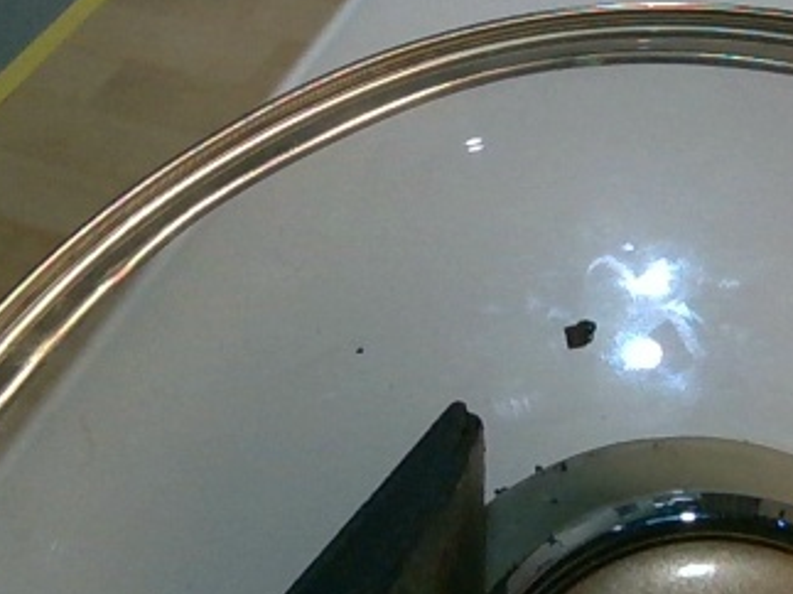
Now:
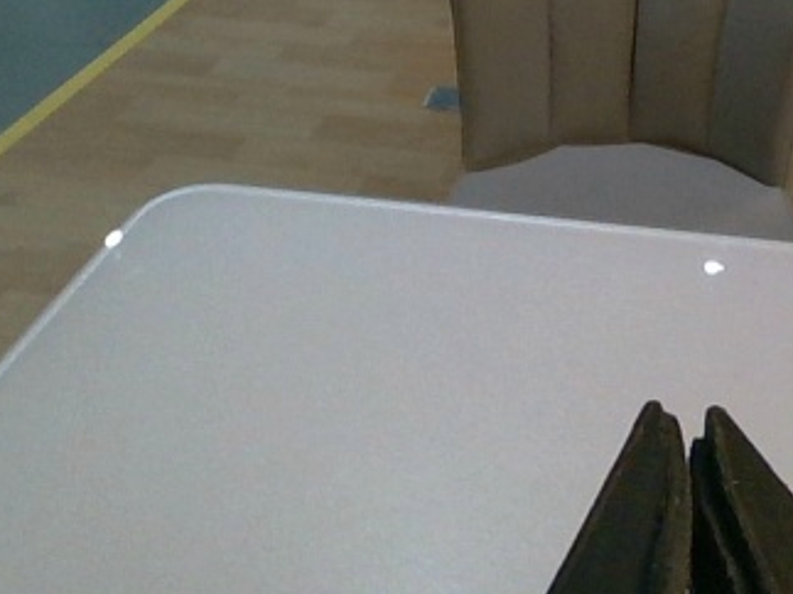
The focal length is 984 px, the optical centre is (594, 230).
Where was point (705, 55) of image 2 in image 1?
out of view
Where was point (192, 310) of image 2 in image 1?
hidden
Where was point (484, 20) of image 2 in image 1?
out of view
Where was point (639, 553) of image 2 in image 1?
on the gripper
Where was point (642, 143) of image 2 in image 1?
out of view
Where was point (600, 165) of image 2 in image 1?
out of view
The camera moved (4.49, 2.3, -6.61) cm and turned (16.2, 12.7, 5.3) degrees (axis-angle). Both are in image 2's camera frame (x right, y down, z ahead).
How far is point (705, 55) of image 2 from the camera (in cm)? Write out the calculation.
Match in image 1: out of view, so can't triangulate
Depth ≈ 133.2 cm
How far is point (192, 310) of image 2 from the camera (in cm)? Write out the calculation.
Match in image 1: hidden, so can't triangulate
Depth ≈ 61.3 cm
